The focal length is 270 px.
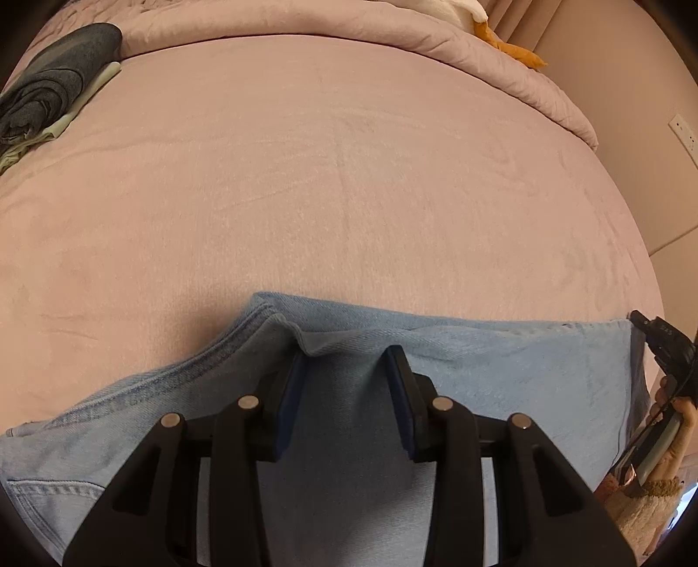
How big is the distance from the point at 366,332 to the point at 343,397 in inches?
1.21

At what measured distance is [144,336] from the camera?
0.096m

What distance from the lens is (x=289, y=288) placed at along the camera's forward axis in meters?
0.123

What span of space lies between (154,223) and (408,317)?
148 millimetres

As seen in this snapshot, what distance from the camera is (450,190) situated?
7.13 inches

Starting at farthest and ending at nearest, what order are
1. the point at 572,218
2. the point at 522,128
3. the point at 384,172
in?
the point at 522,128
the point at 572,218
the point at 384,172

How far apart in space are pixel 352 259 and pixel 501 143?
10.40 inches

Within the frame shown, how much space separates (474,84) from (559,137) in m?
0.239

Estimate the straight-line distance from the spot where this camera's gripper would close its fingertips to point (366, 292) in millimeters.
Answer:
32

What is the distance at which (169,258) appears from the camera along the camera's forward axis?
0.113 m

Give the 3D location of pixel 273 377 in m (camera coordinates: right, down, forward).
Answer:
(-0.028, 0.033, 0.088)

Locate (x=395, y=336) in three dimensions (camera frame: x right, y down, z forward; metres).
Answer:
(0.019, 0.022, 0.114)

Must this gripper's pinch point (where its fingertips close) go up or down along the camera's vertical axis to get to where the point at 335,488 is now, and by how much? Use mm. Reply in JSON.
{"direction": "down", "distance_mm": 55}

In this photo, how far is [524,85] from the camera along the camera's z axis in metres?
0.369

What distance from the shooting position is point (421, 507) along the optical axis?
0.095 m

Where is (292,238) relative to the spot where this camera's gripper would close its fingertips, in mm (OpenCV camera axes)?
(-31, -59, 4)

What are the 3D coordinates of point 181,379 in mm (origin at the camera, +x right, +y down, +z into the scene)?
(-73, 40, 93)

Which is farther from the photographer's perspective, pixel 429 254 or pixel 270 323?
pixel 429 254

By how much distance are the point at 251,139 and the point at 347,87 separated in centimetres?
13.3

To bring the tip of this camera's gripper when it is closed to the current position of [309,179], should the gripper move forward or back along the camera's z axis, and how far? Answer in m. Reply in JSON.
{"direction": "forward", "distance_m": 0.022}

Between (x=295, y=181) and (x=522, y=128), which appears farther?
(x=522, y=128)

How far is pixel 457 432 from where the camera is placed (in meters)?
0.061

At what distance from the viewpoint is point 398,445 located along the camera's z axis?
10.6 cm

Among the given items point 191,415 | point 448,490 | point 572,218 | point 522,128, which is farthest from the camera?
point 522,128

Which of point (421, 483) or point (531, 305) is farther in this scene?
point (531, 305)

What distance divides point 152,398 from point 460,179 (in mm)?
245

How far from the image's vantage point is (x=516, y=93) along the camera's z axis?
38.4 centimetres
